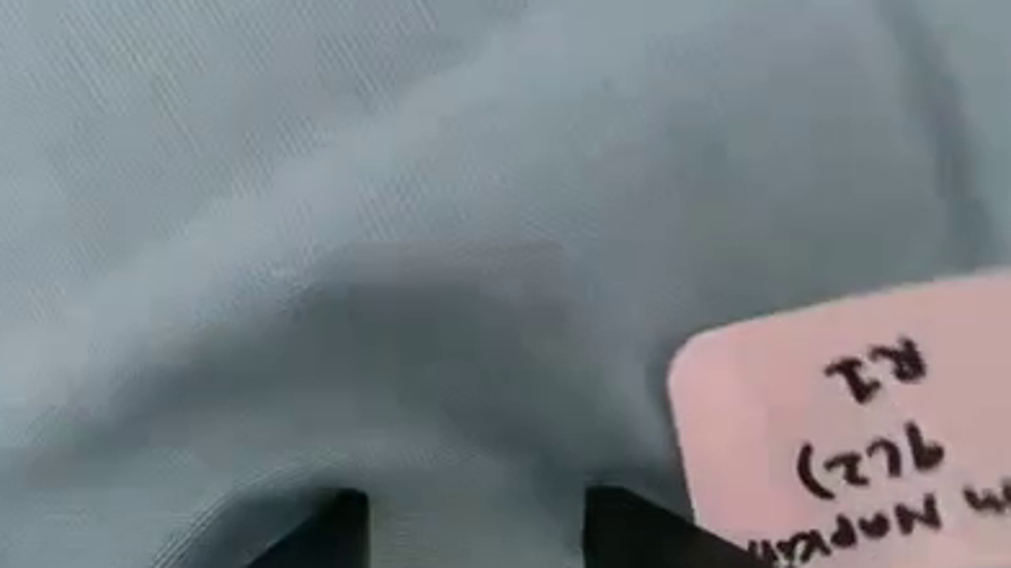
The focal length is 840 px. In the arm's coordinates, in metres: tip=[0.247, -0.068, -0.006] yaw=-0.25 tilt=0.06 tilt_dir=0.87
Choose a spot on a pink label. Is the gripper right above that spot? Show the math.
Pink label: at (960, 427)
Where the gripper would land: (481, 528)
Error right in the image ≈ 0.057 m
Error up in the image ≈ 0.016 m
Image right, in the arm's axes = (cos(yaw), sin(yaw)) = (cos(-0.25), sin(-0.25)) = (0.969, -0.247)
Image up, in the arm's axes = (-sin(yaw), cos(yaw)) = (0.247, 0.969)
Move = error right × image right + error up × image up = 0.057 × (0.969, -0.247) + 0.016 × (0.247, 0.969) = (0.059, 0.001) m
Target = tip + move = (0.247, -0.068) + (0.059, 0.001) = (0.306, -0.067) m
Length of the move = √(0.059² + 0.001²) = 0.059 m
Lined up (within 0.02 m)? 0.059 ≥ 0.02, so no
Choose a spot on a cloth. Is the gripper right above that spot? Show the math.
Cloth: at (130, 223)
Where the gripper would land: (481, 528)
Error right in the image ≈ -0.042 m
Error up in the image ≈ 0.040 m
Image right, in the arm's axes = (cos(yaw), sin(yaw)) = (cos(-0.25), sin(-0.25)) = (0.969, -0.247)
Image up, in the arm's axes = (-sin(yaw), cos(yaw)) = (0.247, 0.969)
Move = error right × image right + error up × image up = -0.042 × (0.969, -0.247) + 0.040 × (0.247, 0.969) = (-0.031, 0.049) m
Target = tip + move = (0.247, -0.068) + (-0.031, 0.049) = (0.216, -0.019) m
Length of the move = √((-0.031)² + 0.049²) = 0.058 m
Lined up (within 0.02 m)? 0.058 ≥ 0.02, so no
